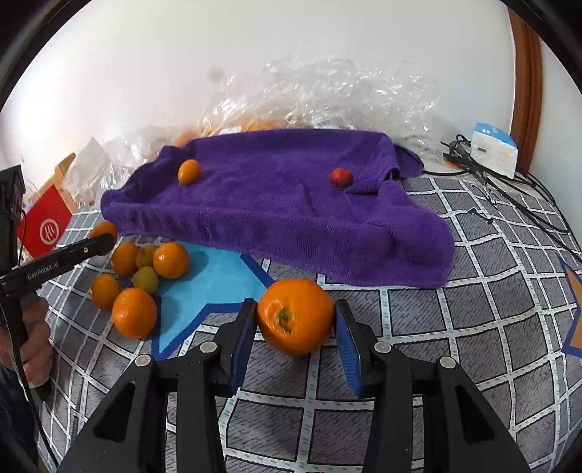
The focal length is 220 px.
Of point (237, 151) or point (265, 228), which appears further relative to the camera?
point (237, 151)

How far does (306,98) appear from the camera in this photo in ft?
1.110

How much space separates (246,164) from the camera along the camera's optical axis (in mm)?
297

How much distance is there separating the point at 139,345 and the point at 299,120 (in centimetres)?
36.3

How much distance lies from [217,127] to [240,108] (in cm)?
5.8

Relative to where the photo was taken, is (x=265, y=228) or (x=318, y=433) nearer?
(x=318, y=433)

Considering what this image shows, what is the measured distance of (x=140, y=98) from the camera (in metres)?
0.399

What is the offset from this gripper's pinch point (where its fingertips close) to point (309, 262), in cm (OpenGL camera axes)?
(0.9, 2.6, -2.7)

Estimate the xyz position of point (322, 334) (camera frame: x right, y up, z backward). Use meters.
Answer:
(0.013, -0.040, -0.098)

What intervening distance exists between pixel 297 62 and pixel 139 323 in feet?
1.546

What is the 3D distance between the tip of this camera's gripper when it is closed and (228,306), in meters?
0.051

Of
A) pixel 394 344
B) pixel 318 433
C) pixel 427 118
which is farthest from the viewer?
pixel 427 118

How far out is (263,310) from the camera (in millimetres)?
101

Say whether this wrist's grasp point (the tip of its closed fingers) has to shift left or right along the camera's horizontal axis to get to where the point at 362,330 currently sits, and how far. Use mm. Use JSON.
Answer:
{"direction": "right", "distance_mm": 27}

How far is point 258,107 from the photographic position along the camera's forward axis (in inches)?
14.33

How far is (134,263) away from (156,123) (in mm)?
501

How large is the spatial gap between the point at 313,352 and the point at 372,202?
137mm

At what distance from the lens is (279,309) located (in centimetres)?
9.8

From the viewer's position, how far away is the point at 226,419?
91 millimetres

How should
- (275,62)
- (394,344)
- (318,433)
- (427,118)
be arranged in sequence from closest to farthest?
1. (318,433)
2. (394,344)
3. (427,118)
4. (275,62)

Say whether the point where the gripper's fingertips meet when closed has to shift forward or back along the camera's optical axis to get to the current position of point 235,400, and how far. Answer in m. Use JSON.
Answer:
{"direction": "back", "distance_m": 0.029}

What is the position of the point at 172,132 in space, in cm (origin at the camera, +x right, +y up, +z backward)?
(-26.4, 24.9, -38.4)

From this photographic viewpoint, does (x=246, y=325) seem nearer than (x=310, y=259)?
Yes

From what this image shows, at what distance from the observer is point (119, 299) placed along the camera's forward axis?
0.410ft

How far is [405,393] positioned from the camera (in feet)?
0.164

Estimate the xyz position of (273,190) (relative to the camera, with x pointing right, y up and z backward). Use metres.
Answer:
(-0.023, 0.061, -0.235)

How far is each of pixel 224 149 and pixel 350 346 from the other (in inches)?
13.75
